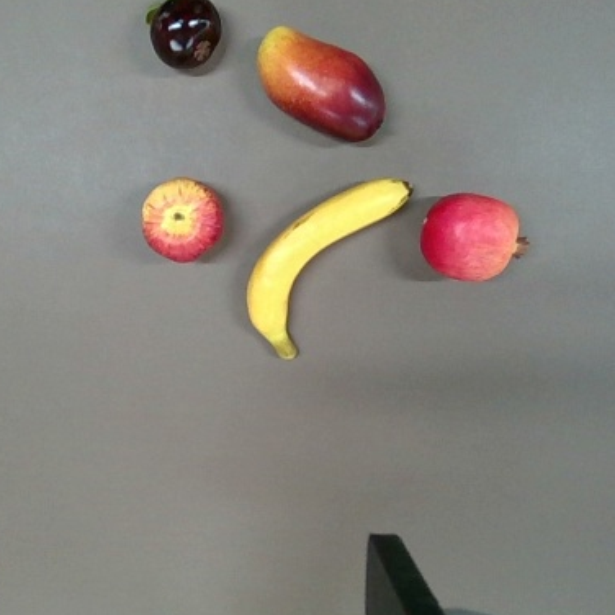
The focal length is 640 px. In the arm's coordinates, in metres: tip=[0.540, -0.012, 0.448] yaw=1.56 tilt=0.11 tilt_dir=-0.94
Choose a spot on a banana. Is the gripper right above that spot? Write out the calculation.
Banana: at (365, 205)
Where the gripper would land: (249, 320)
Gap right in the picture ≈ 0.103 m
Gap up in the picture ≈ 0.106 m
Picture right, in the arm's axes = (cos(yaw), sin(yaw)) = (cos(1.56), sin(1.56)) = (0.011, 1.000)
Picture up, in the arm's axes = (-sin(yaw), cos(yaw)) = (-1.000, 0.011)
Move = gap right × picture right + gap up × picture up = 0.103 × (0.011, 1.000) + 0.106 × (-1.000, 0.011) = (-0.105, 0.104) m
Goal = tip + move = (0.540, -0.012) + (-0.105, 0.104) = (0.435, 0.092) m
Length of the move = √((-0.105)² + 0.104²) = 0.148 m
Lined up (within 0.02 m)? 0.148 ≥ 0.02, so no
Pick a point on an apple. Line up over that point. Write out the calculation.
Apple: at (184, 218)
Where the gripper would land: (249, 320)
Gap right in the picture ≈ -0.051 m
Gap up in the picture ≈ 0.097 m
Picture right, in the arm's axes = (cos(yaw), sin(yaw)) = (cos(1.56), sin(1.56)) = (0.011, 1.000)
Picture up, in the arm's axes = (-sin(yaw), cos(yaw)) = (-1.000, 0.011)
Move = gap right × picture right + gap up × picture up = -0.051 × (0.011, 1.000) + 0.097 × (-1.000, 0.011) = (-0.098, -0.050) m
Goal = tip + move = (0.540, -0.012) + (-0.098, -0.050) = (0.442, -0.062) m
Length of the move = √((-0.098)² + (-0.050)²) = 0.110 m
Already lined up (within 0.02 m)? 0.110 ≥ 0.02, so no
